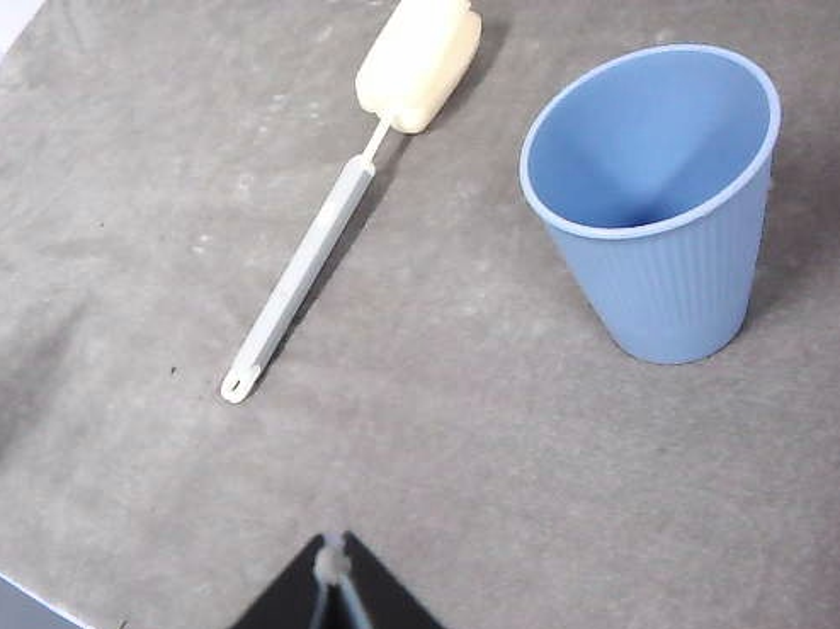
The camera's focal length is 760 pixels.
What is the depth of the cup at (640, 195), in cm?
28.7
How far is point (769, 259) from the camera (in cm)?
33.3
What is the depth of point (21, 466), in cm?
49.4
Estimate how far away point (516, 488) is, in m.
0.337
